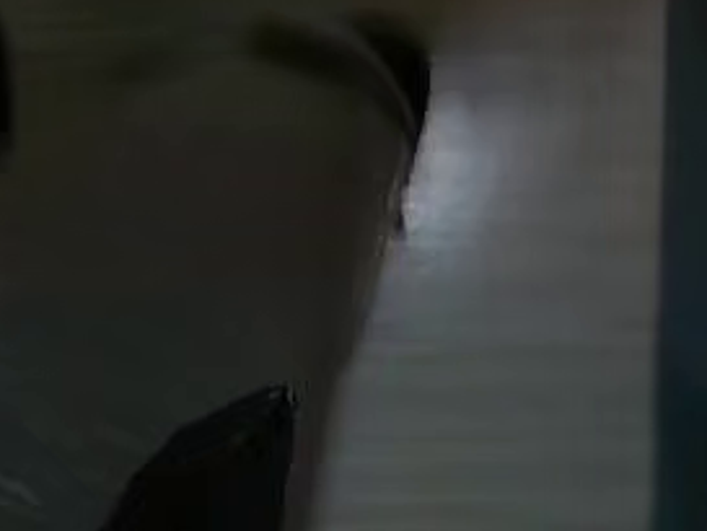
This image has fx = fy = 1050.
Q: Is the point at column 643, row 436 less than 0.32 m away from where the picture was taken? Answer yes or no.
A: no
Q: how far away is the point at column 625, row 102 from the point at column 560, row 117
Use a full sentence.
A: Taking depth into account, the point at column 560, row 117 and the point at column 625, row 102 are 0.038 m apart.
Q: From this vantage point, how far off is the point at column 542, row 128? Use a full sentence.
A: The camera sees the point at column 542, row 128 at a depth of 0.594 m.
